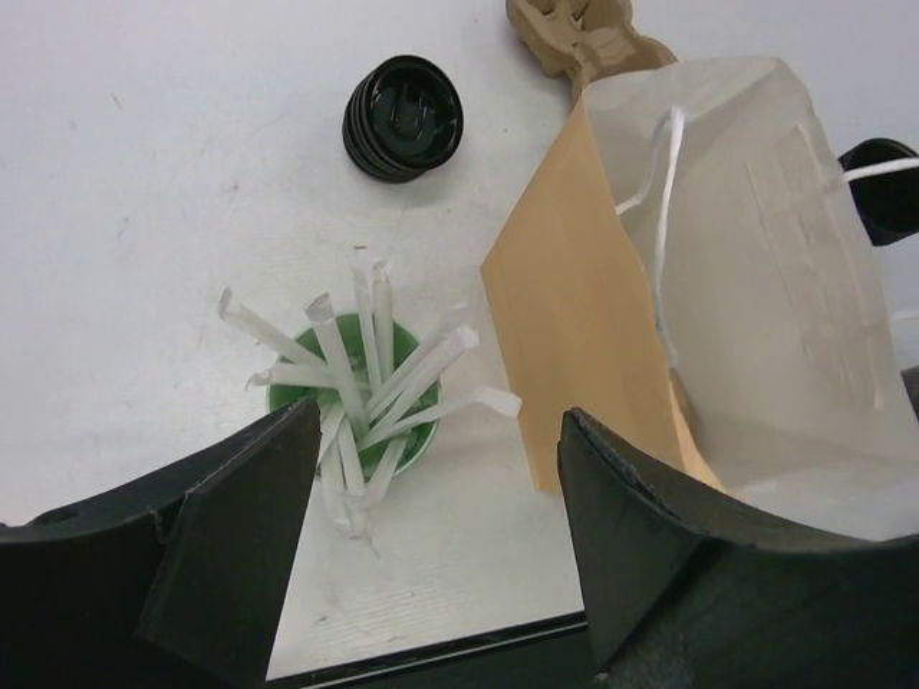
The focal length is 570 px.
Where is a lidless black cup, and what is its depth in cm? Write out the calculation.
Pixel: (404, 114)
Opposite edges: (358, 166), (447, 78)
Size in pixels = sqrt((447 - 358)^2 + (166 - 78)^2) = 125 px
Real size: about 10.5 cm
Depth = focal length * real size / size in pixels = 570 * 10.5 / 125 = 47.9 cm
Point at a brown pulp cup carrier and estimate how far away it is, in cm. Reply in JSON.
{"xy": [589, 42], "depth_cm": 51.7}
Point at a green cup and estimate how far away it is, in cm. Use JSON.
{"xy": [409, 455], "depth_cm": 35.0}
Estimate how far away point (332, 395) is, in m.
0.392
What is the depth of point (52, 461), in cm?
44.8
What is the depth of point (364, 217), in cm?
52.3
